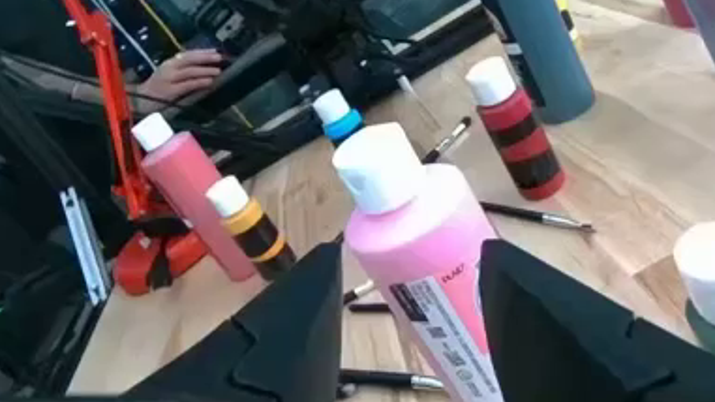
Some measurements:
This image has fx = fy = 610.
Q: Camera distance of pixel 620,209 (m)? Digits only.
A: 0.369
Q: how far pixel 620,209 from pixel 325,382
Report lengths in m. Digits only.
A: 0.328
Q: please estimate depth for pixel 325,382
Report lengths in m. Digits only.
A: 0.085
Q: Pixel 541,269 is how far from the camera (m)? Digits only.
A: 0.091
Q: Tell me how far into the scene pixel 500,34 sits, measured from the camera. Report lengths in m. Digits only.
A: 0.467
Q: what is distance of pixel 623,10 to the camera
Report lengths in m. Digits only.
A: 0.593
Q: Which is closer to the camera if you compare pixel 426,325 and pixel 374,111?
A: pixel 426,325
